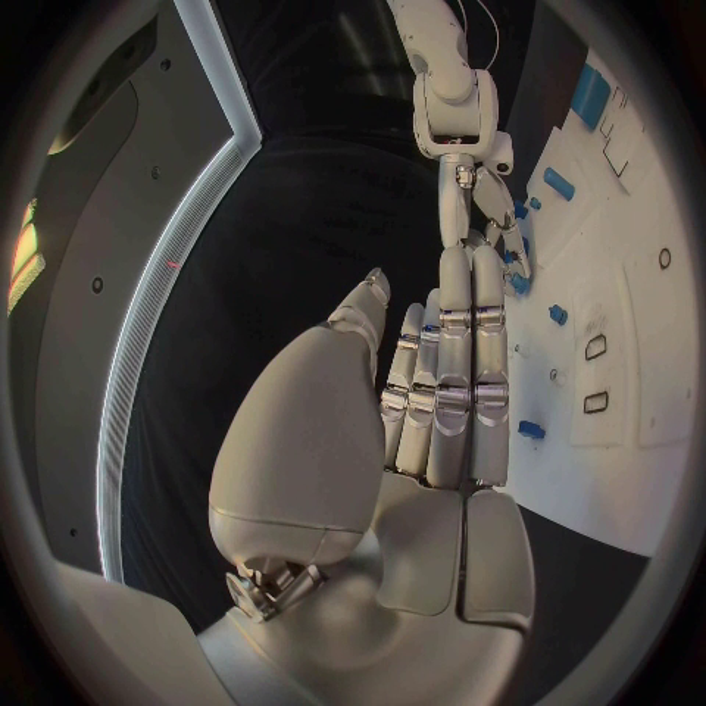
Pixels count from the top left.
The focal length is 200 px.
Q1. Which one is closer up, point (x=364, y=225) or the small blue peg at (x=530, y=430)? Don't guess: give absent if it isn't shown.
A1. The small blue peg at (x=530, y=430)

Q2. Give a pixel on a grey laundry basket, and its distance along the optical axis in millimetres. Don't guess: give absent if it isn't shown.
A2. absent

